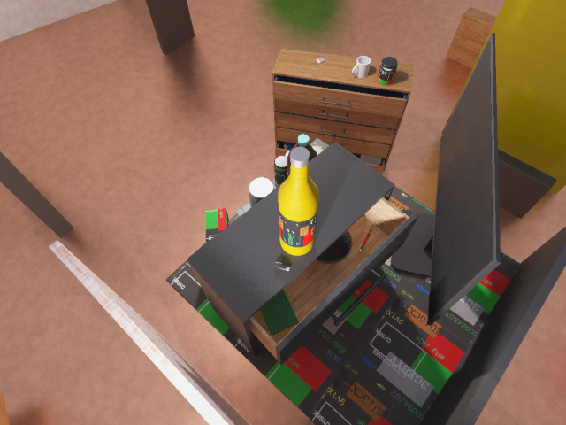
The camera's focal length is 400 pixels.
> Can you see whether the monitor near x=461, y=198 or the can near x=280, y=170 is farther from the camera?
the can
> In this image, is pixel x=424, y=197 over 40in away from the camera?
yes
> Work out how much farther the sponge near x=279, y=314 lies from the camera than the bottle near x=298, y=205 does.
roughly 9.2in
